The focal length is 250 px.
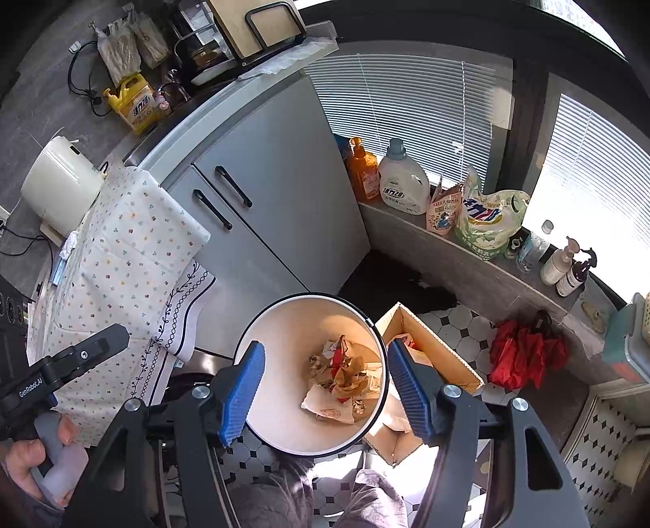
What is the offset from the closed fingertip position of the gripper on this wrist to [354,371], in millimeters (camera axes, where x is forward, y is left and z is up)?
(358, -60, -154)

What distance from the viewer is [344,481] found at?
0.756 meters

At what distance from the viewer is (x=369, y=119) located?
631mm

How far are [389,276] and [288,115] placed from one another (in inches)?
30.49

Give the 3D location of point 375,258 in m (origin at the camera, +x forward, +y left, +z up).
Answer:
(1.092, -0.227, 0.087)

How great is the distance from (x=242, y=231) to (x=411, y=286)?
2.417ft

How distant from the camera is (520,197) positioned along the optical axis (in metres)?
0.407

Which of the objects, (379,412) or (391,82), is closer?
(379,412)

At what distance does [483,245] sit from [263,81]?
648 mm

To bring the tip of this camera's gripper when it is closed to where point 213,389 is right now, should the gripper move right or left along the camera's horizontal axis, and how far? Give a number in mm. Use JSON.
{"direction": "left", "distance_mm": 41}

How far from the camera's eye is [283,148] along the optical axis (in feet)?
1.630

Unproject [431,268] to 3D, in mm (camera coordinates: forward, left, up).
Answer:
(885, -404, 39)

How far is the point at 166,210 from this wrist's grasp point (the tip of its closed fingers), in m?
0.373

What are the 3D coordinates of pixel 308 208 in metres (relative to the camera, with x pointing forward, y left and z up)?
(0.660, 0.043, 0.190)

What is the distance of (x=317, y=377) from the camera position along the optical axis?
1.744ft

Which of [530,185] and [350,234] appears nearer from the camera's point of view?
[530,185]

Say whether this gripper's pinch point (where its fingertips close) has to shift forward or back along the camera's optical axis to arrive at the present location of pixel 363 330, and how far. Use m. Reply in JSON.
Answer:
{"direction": "forward", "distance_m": 0.260}

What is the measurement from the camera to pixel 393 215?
0.769m

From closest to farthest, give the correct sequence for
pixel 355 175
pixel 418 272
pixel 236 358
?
1. pixel 236 358
2. pixel 355 175
3. pixel 418 272

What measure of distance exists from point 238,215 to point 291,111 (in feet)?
0.851

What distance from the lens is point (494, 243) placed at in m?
0.537

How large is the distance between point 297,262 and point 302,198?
8.00 inches

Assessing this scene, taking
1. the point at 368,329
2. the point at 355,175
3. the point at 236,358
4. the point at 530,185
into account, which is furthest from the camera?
the point at 355,175

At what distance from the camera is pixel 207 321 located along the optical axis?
0.574 m

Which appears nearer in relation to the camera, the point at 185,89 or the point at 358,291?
the point at 185,89

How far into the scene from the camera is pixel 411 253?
2.953 ft

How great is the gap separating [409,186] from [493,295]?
46.9 centimetres
